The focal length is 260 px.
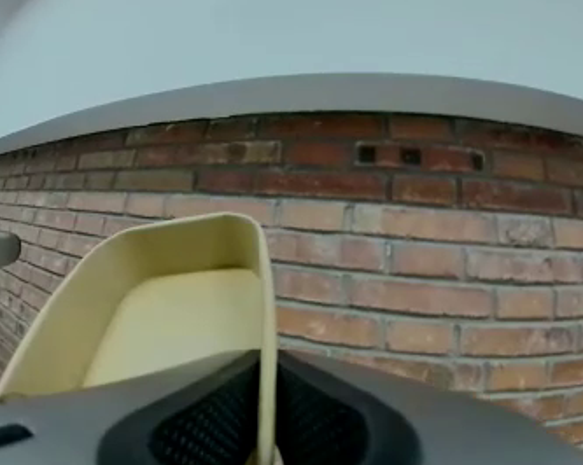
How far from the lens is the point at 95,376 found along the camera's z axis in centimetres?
12.7

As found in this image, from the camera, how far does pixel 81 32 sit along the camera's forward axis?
0.489 meters

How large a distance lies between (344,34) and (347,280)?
0.371 meters

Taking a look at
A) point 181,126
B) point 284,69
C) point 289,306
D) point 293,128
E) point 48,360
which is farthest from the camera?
point 181,126

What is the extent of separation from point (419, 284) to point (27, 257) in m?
1.003

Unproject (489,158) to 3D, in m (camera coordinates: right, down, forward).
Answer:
(0.342, -0.123, 0.392)

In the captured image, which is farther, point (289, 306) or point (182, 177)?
point (182, 177)

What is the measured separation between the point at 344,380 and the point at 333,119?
457mm

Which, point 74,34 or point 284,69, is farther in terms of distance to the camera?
point 74,34

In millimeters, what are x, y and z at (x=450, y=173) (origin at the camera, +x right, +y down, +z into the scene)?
(266, -94, 402)

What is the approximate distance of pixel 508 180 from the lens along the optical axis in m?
0.380

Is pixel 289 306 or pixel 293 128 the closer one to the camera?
pixel 289 306

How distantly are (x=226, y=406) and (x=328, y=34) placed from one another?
439 mm

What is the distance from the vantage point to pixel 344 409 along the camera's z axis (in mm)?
67

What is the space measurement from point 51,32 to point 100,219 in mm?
765

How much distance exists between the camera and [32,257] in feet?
1.859

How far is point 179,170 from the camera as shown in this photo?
505mm

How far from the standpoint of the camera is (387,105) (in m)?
0.378

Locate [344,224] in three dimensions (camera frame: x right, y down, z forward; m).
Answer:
(0.085, -0.012, 0.423)

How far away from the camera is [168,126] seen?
0.532 m

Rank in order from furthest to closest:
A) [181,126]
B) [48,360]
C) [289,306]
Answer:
[181,126] → [289,306] → [48,360]

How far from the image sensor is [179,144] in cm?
51.6

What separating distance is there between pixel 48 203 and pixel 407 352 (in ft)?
3.117
